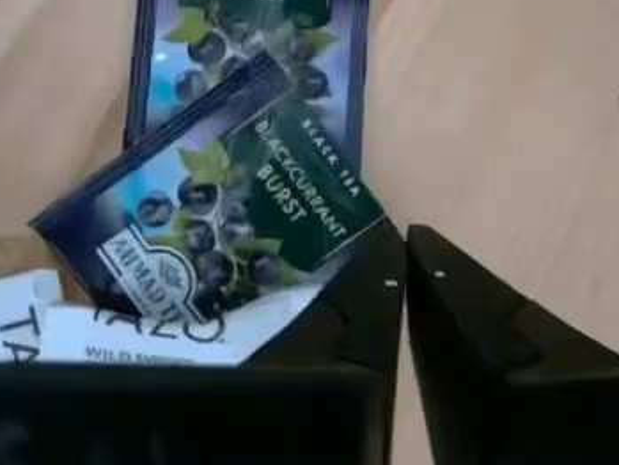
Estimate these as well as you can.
To put a marker next to the white packet @ 89,334 on the side nearest the dark blackcurrant packet @ 224,213, should it go on the right or left of the white packet @ 89,334 in the photo?
right
Taking horizontal pixel position as a number rising toward the right, does the white packet @ 89,334 score higher than the dark blackcurrant packet @ 224,213?
no
